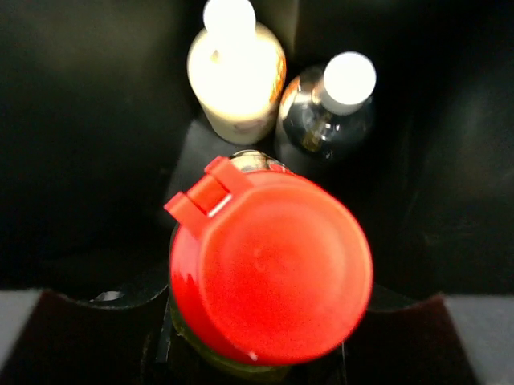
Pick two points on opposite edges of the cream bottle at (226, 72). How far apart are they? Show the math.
Real size ≈ 7.2 cm
Edge pixels: (187, 72), (285, 72)
Size in the image = 285 - 187 = 98 px
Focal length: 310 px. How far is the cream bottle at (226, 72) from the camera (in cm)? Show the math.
Distance = focal length × real size / size in the image = 310 × 7.2 / 98 = 22.8 cm
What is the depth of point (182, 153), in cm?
31.5
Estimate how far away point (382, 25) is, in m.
0.19
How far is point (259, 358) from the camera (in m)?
0.05
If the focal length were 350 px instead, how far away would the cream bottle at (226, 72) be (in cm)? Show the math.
Distance = focal length × real size / size in the image = 350 × 7.2 / 98 = 25.7 cm
